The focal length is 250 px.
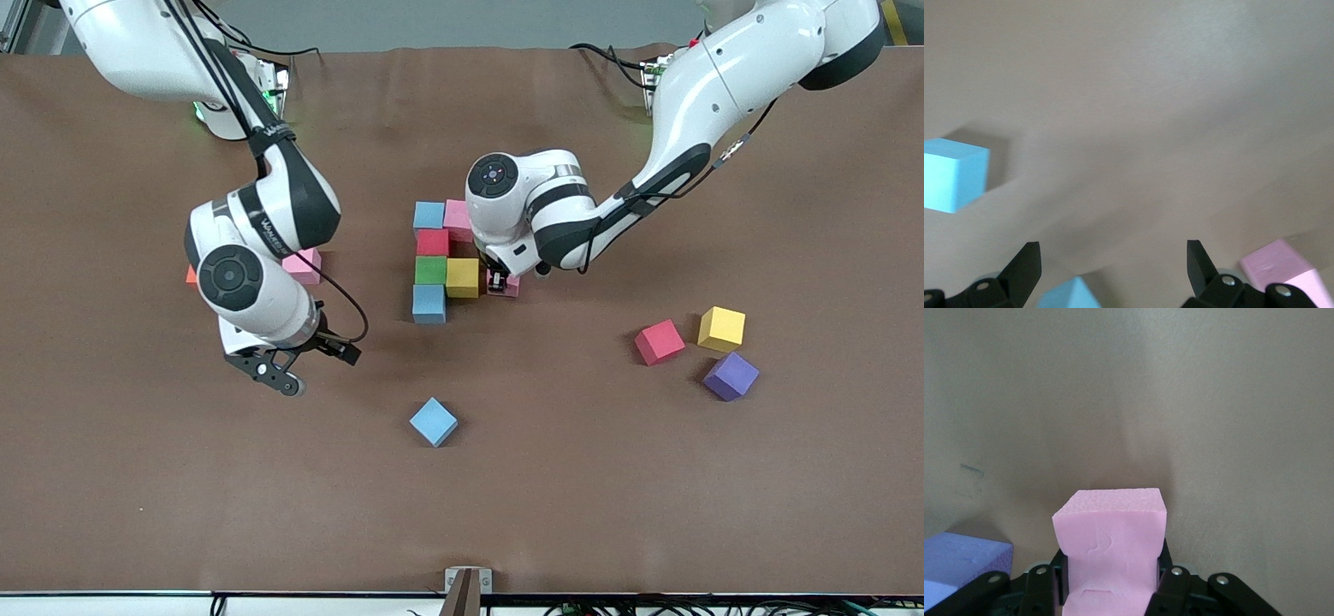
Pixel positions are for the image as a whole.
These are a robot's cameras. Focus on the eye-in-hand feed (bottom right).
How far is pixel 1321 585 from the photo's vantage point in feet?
0.618

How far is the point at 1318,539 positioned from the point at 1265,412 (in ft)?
0.340

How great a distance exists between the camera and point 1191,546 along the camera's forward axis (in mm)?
191

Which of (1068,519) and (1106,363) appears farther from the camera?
(1106,363)

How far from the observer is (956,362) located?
0.189 m

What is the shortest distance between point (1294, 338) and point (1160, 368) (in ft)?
0.321

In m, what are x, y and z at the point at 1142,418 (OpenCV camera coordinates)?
(0.008, -0.034, 0.186)

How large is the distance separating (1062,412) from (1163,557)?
12.5 cm

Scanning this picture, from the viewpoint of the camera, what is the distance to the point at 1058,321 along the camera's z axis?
0.183 m

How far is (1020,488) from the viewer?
194 millimetres

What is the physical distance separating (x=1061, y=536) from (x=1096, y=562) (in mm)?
22

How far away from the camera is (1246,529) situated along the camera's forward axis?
188 mm

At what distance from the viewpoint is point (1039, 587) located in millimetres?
99

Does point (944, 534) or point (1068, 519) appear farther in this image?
point (944, 534)

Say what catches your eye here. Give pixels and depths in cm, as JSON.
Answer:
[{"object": "pink block", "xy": [1112, 542], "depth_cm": 12.3}, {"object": "purple block", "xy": [963, 563], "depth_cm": 16.3}]

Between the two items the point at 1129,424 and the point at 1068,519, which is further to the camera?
the point at 1129,424

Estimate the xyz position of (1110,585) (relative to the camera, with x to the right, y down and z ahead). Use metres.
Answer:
(-0.011, 0.061, 0.126)

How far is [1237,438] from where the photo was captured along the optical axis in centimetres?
18.4
